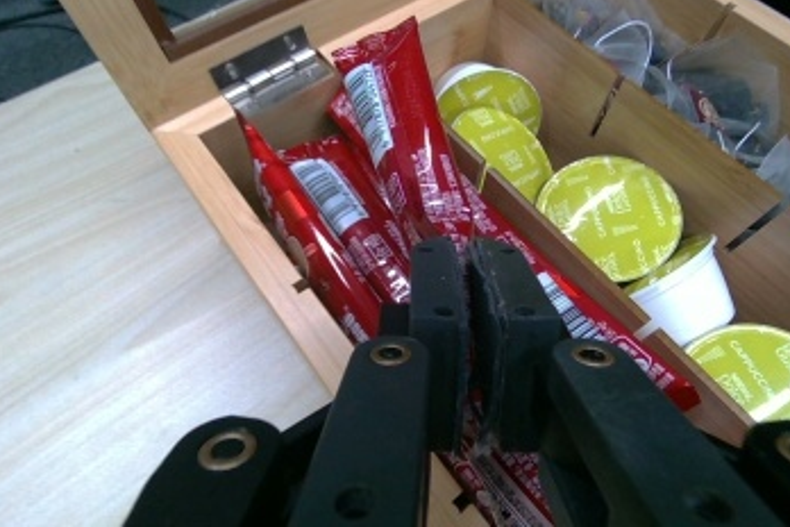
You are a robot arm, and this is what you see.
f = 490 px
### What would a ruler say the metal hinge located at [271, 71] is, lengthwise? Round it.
About 4 centimeters, I think.

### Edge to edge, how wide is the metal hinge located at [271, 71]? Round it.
Somewhere near 2 centimeters.

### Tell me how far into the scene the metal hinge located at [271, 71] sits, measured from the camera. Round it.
18 centimeters or so.

